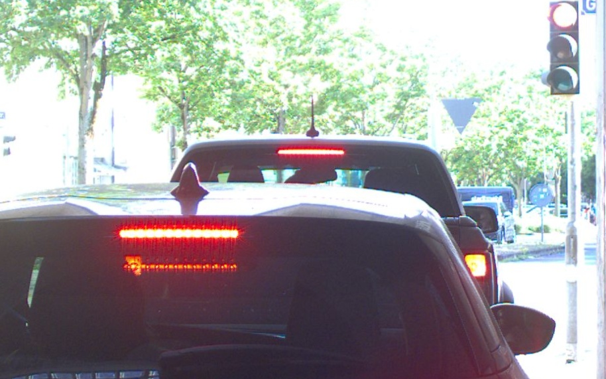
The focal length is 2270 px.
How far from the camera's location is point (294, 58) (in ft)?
223

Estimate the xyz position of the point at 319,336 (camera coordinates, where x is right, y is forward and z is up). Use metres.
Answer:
(0.03, 4.44, -0.29)

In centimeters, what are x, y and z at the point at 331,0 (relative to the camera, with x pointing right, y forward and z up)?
(97, 7772, 641)

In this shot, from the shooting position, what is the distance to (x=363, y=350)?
14.7 ft

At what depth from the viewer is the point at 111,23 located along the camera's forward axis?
58.0 meters

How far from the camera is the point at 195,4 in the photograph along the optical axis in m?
60.3

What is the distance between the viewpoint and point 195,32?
200 feet

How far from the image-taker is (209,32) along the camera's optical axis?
6083 centimetres

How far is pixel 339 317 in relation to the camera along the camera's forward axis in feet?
15.3

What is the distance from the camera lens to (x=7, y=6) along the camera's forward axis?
58.9 m

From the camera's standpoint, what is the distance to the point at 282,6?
66.5 metres
